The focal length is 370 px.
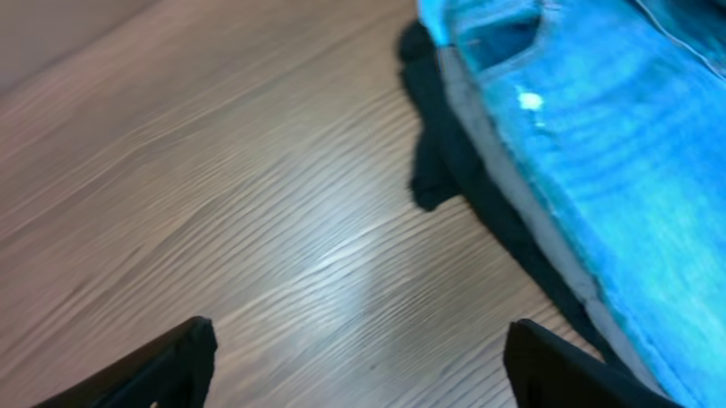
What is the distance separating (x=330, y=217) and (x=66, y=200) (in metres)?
0.310

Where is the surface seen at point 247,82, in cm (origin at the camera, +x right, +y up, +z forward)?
(-13.1, 14.2, 43.1)

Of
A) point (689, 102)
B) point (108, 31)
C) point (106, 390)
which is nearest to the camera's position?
point (106, 390)

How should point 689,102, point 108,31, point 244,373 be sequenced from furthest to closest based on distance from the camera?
point 108,31
point 244,373
point 689,102

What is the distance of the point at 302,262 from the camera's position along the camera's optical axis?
0.401 meters

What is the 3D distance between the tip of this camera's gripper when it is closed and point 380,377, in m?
0.325

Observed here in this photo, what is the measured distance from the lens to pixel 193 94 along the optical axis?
433 millimetres

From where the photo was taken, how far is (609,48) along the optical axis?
0.339 meters

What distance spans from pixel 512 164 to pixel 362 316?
8.49 inches

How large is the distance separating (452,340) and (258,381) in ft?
0.687

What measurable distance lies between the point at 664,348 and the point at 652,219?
0.379 feet

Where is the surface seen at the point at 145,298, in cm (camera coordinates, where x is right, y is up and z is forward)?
(-23.7, -10.6, 40.5)

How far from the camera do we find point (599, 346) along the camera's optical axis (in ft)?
1.185

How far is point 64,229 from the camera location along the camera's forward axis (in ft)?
1.376

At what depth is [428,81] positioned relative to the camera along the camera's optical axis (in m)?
0.389

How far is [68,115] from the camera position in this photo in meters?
0.437

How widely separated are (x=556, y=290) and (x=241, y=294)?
33.1 cm

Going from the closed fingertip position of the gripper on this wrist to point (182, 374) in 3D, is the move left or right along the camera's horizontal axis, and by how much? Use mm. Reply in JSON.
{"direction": "left", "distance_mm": 38}

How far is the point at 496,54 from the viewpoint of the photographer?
0.349 metres

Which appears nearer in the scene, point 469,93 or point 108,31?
point 469,93

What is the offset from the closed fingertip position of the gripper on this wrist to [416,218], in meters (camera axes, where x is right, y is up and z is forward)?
(0.062, 0.018, 0.307)

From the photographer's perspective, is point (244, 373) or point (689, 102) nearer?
point (689, 102)

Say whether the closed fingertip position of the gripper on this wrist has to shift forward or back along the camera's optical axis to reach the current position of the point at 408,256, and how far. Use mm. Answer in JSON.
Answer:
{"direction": "forward", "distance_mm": 302}

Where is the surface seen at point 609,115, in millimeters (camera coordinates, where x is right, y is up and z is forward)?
(225, 79, 328)

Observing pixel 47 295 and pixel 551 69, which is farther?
pixel 47 295

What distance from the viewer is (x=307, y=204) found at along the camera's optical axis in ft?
1.343

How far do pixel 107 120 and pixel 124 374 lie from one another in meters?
0.470
